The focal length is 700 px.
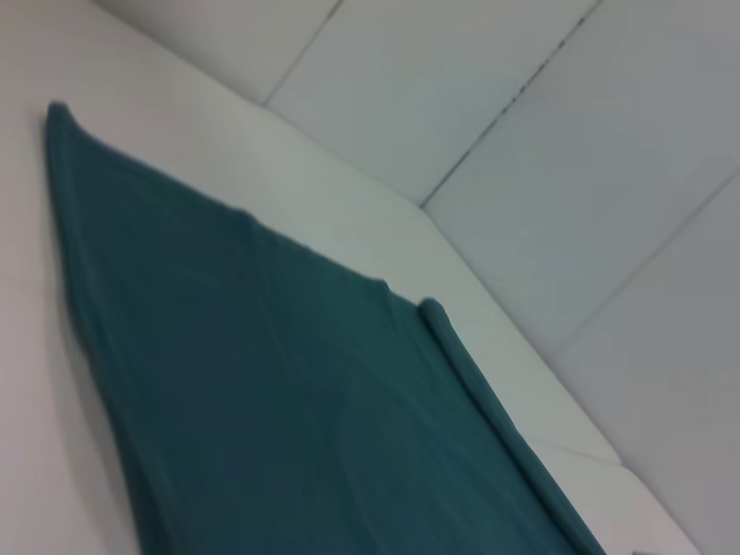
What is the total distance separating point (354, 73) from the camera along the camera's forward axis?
106.5 centimetres

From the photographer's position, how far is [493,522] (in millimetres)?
526

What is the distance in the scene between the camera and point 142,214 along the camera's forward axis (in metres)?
0.513

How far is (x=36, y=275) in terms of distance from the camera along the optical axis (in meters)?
0.381

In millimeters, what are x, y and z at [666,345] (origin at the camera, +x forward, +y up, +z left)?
(952, -84, -407)

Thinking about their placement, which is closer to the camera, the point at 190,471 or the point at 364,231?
the point at 190,471

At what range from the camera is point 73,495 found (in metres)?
0.290

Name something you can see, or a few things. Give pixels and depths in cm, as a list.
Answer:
- flat shirt [289,394]: 46.5 cm

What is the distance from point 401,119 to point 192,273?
0.732m

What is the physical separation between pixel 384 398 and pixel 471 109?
0.770m

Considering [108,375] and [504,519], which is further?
[504,519]

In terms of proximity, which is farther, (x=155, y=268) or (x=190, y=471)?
(x=155, y=268)

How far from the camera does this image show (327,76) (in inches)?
41.32

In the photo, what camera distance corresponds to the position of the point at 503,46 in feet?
3.777

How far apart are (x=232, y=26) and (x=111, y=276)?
2.024ft

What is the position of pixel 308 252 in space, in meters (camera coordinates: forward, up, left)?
(0.696, 0.029, 0.054)

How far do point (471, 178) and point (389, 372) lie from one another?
2.333 feet

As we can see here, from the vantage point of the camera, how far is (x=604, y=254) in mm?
1050
